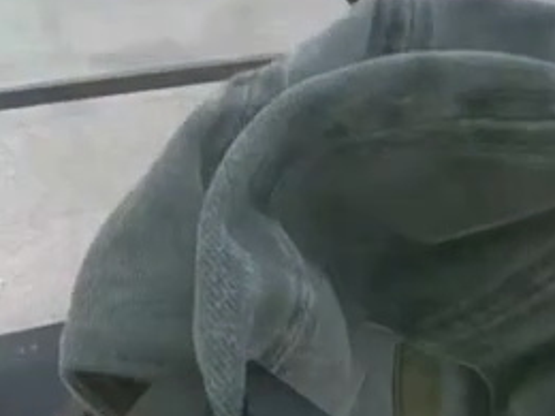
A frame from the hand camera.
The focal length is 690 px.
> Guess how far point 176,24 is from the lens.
2076 millimeters
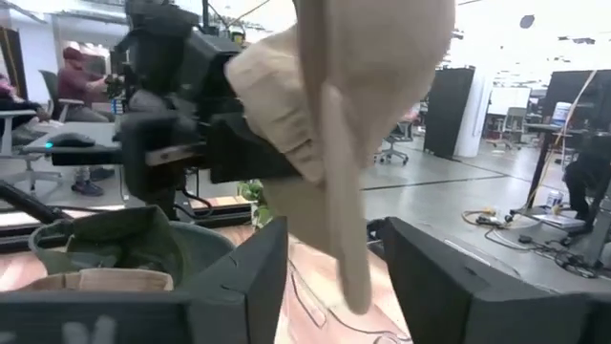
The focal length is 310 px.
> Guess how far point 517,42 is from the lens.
4934 millimeters
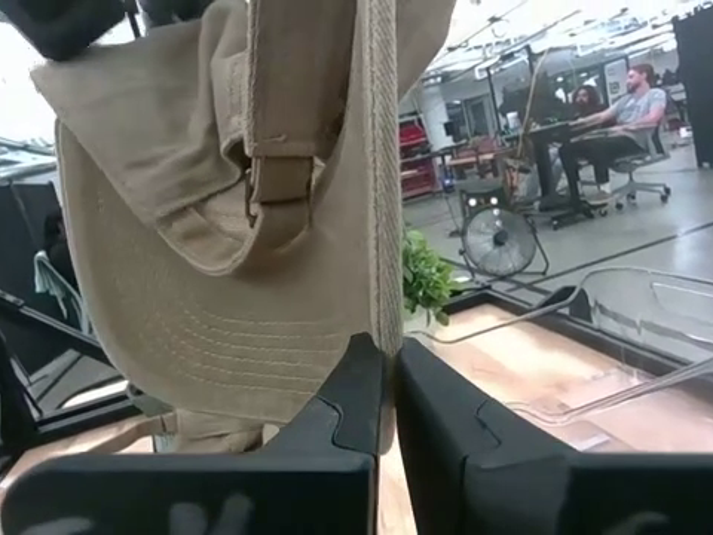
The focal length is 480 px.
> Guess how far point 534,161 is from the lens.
4635 millimeters
